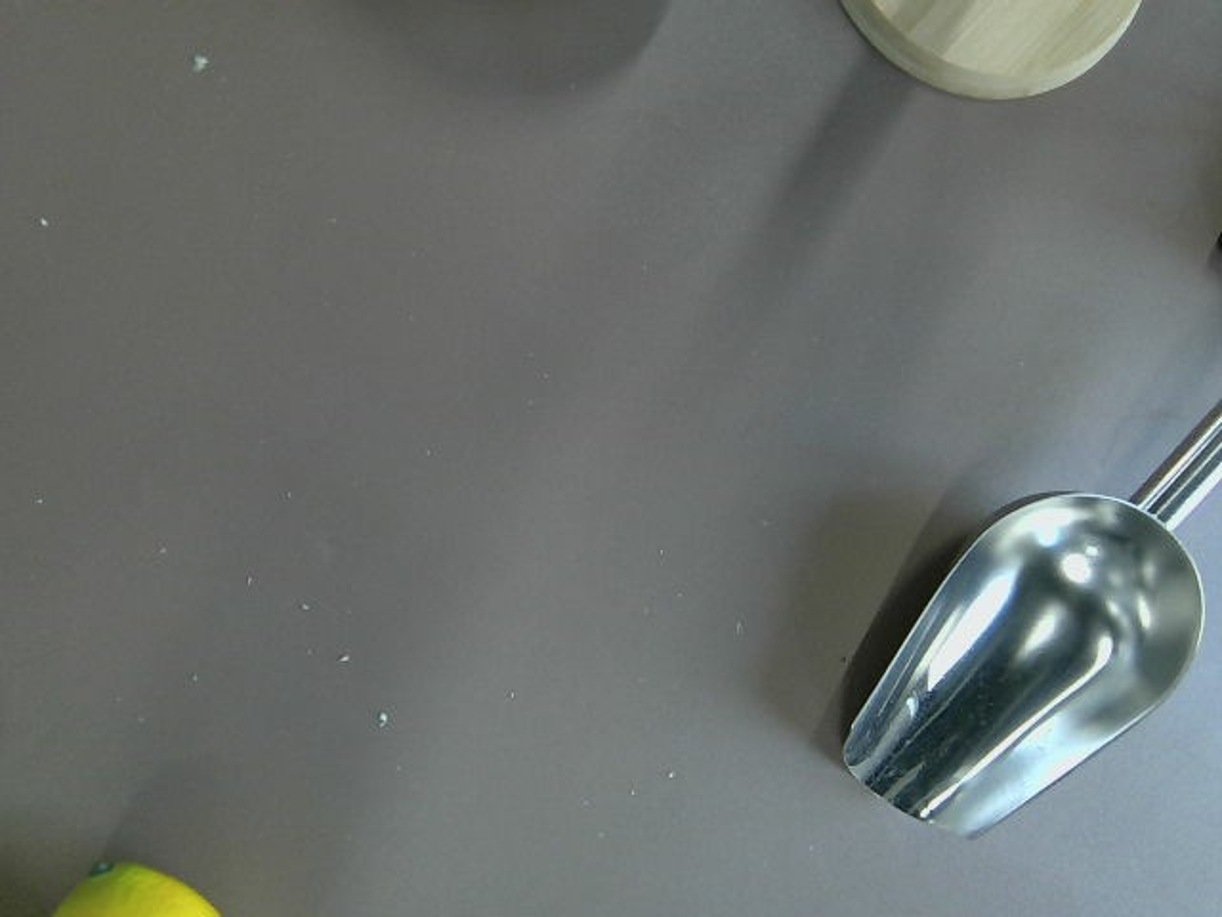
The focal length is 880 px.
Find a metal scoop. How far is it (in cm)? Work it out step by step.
Position in the image: (1058, 631)
Opposite edges: (989, 526), (1136, 721)
Size in pixels = √((1136 - 989)² + (721 - 526)²) = 244 px
Real size ≈ 9.7 cm
Distance = focal length × real size / size in pixels = 880 × 9.7 / 244 = 35.0 cm
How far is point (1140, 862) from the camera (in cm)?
37.7
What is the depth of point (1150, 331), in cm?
38.3
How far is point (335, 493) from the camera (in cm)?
33.6
